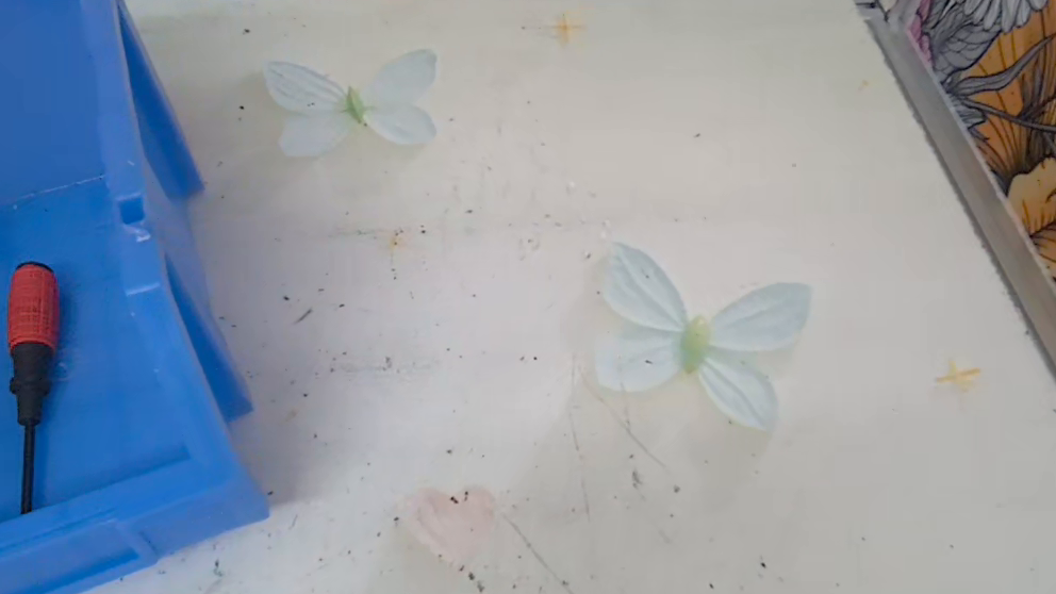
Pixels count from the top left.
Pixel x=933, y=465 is 0.000m above the table.
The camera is 0.282m above the table.
